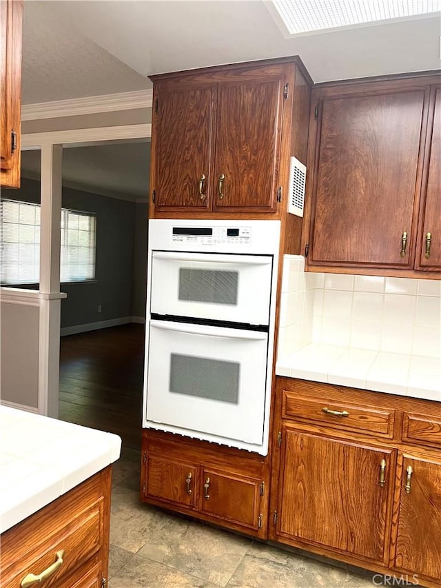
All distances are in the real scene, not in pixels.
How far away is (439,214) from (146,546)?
6.82ft

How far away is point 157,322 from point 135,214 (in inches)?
278

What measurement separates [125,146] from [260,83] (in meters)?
2.87

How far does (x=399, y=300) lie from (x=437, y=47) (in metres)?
1.19

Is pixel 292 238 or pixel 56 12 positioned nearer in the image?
pixel 56 12

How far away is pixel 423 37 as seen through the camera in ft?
5.54

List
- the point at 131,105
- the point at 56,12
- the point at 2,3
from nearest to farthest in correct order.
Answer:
the point at 2,3
the point at 56,12
the point at 131,105

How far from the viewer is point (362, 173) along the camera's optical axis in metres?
2.15

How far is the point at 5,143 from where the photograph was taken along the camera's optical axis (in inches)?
42.1

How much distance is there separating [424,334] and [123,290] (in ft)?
23.3

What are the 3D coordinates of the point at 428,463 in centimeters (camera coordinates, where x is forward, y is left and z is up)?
(182, -85, -69)

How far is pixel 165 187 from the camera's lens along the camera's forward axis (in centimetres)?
221

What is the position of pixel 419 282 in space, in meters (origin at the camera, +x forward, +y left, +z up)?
(2.33, -1.04, 0.06)

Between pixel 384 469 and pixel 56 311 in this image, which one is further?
pixel 56 311

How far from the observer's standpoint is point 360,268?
2195 mm

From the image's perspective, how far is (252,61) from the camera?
197cm

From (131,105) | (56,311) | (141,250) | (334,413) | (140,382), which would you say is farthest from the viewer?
(141,250)

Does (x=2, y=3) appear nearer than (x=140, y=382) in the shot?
Yes

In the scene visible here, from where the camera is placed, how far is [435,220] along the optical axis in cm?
204

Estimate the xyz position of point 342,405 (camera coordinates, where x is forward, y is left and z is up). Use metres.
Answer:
(1.96, -0.53, -0.49)

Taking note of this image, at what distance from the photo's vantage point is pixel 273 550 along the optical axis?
2160 millimetres

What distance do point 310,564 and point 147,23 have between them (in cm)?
241

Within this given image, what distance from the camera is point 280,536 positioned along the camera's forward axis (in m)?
2.10
